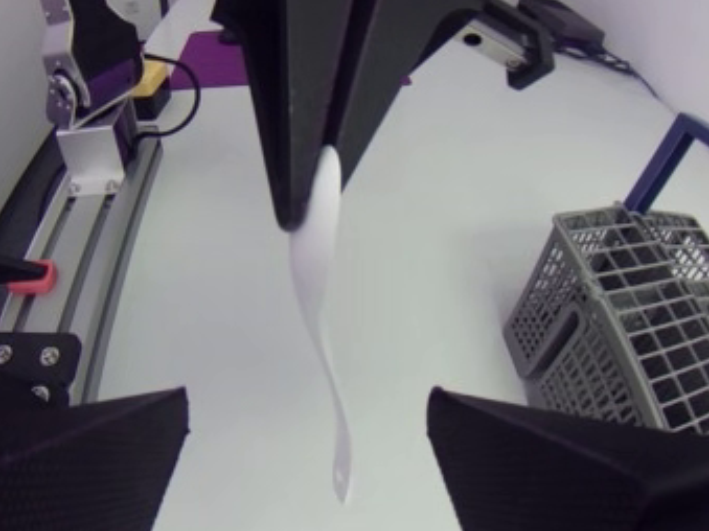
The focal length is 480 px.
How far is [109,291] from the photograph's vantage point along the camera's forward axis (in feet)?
1.085

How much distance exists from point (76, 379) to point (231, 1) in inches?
9.79

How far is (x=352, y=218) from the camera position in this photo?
0.441 meters

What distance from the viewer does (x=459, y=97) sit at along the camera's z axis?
0.639m

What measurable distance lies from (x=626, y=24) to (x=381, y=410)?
3.385ft

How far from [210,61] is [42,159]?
4.962 ft

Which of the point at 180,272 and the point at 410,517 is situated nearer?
the point at 410,517

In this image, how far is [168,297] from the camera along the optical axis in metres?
0.360

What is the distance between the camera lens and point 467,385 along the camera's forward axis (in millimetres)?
331

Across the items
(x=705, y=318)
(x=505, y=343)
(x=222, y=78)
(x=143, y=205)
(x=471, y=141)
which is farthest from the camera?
(x=222, y=78)

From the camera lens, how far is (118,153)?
37.9cm

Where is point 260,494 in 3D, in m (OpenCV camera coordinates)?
(-0.056, 0.141, 0.264)

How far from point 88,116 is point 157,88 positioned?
212mm

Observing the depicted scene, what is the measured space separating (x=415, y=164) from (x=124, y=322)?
1.108 feet

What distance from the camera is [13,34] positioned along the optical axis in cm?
132.3

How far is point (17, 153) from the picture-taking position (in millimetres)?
1499

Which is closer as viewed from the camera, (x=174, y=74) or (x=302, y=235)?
(x=302, y=235)

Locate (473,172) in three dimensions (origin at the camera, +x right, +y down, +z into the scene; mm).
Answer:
(133, -103, 512)

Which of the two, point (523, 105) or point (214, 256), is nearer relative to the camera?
point (214, 256)

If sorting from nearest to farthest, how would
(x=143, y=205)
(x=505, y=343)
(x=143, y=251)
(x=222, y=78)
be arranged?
(x=505, y=343) → (x=143, y=251) → (x=143, y=205) → (x=222, y=78)

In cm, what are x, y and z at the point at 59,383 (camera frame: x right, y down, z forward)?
(-18.2, 7.4, 24.9)

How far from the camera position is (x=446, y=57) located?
2.443ft

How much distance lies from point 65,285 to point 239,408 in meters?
0.161
